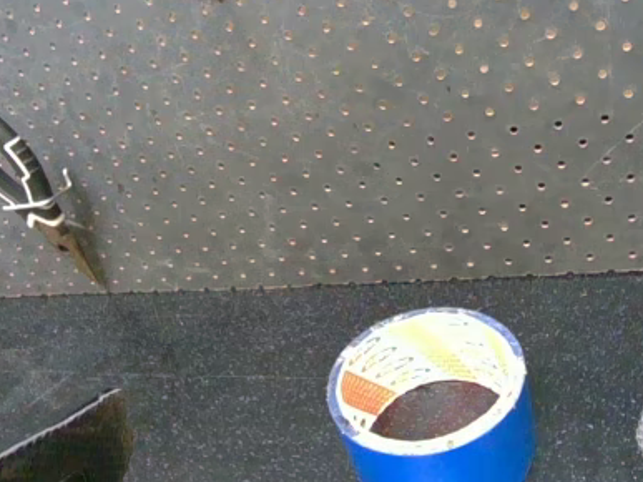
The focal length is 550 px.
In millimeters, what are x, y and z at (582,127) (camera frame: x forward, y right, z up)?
(300, 152, 67)

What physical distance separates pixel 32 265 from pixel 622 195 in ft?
1.626

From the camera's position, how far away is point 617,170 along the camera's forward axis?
0.304m

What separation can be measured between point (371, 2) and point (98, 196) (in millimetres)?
274

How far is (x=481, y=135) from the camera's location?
12.76 inches

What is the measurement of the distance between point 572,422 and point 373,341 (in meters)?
0.105

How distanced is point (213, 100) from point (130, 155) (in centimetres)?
9.0

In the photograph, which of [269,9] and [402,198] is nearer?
[269,9]

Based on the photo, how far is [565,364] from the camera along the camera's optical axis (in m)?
0.286

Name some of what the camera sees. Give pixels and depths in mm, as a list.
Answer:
- blue tape roll [429,413]: 287 mm

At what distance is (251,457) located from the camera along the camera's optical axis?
302 mm

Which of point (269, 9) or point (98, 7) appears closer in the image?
point (269, 9)

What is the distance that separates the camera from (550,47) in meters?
0.287

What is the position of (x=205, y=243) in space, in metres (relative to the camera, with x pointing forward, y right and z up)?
(0.445, -0.090, -0.002)

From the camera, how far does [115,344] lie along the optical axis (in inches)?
17.17

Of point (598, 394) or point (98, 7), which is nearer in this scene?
point (598, 394)

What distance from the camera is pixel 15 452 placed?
78 mm

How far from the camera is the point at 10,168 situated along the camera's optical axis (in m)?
0.473
